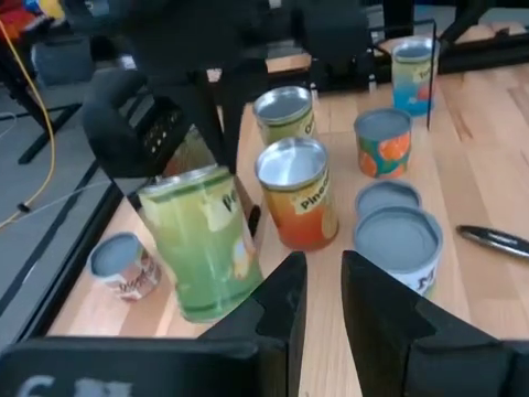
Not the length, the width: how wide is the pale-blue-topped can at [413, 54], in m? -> About 0.056 meters, judging by the image.
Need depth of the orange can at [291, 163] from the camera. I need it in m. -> Maybe 0.324 meters.
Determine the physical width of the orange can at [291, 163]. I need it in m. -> Around 0.059 meters, I'd say.
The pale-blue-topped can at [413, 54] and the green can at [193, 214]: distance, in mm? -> Estimated: 432 millimeters.
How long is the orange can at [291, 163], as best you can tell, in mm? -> Approximately 113 millimeters.
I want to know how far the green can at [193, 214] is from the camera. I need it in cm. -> Estimated at 23.2 centimeters.
